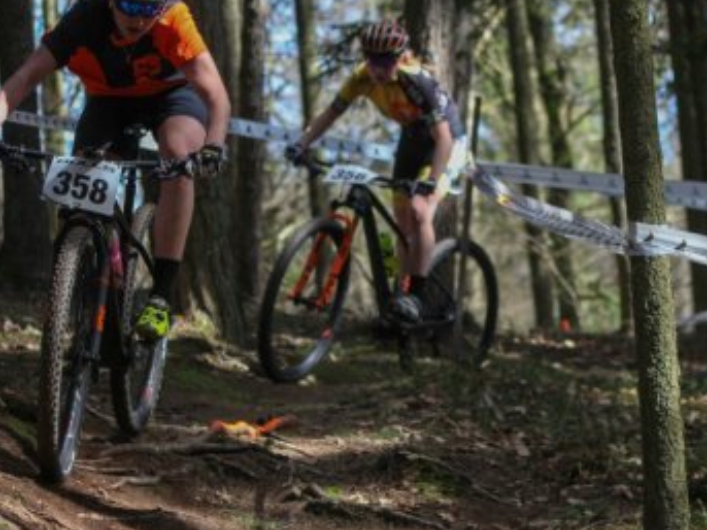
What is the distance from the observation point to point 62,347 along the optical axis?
5.59 m

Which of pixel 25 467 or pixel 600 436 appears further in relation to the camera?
pixel 600 436

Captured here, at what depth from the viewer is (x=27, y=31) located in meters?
12.1

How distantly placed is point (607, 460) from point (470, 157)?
310cm

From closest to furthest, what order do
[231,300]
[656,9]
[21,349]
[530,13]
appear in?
[21,349] < [231,300] < [656,9] < [530,13]

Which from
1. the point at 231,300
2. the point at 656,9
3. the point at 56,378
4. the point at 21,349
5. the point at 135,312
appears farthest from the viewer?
the point at 656,9

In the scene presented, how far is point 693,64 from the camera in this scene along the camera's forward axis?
46.2 feet

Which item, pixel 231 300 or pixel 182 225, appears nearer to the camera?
pixel 182 225

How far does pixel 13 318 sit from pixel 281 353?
201 cm

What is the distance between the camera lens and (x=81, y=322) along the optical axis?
590cm

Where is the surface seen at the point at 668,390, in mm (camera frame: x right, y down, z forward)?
(1193, 476, 4917)

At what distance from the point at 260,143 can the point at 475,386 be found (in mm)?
6588

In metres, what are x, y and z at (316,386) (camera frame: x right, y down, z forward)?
(-0.26, 0.85, 9.03)

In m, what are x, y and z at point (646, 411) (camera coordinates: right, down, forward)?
(1.11, 0.56, 4.94)

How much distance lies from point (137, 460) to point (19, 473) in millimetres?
838

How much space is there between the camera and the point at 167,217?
21.6ft

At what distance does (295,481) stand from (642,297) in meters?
2.44

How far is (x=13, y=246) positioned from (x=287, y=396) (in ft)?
14.8

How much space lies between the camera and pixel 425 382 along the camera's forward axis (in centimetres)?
909

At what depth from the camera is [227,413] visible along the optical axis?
25.6 feet

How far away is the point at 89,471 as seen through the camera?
6.16m

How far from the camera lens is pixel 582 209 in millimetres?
27381

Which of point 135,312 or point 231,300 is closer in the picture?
point 135,312
